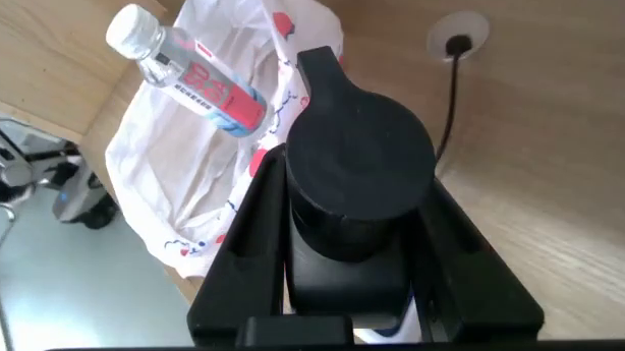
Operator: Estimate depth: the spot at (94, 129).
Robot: 643 millimeters or so.
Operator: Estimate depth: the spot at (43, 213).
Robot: 2060 millimeters or so.
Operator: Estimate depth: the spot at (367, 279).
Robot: 94 millimeters or so.
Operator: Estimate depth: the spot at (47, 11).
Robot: 532 millimeters or so.
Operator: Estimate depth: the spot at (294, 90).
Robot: 289 millimeters or so.
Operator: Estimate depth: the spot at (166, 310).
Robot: 1315 millimeters or so.
